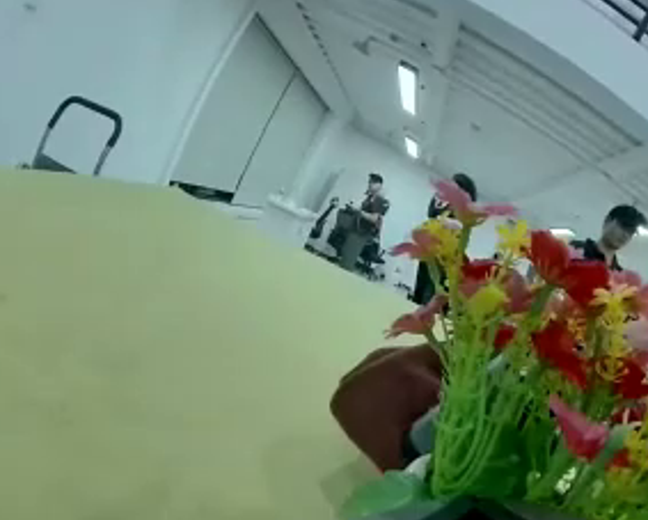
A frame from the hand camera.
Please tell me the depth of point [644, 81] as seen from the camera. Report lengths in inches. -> 60 inches.
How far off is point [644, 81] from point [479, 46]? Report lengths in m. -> 1.42 meters.
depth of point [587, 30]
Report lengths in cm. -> 163 centimeters.
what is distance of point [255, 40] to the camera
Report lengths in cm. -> 399 centimeters.
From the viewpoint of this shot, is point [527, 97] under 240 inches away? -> Yes.
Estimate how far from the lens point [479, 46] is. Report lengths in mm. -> 2608 millimeters.
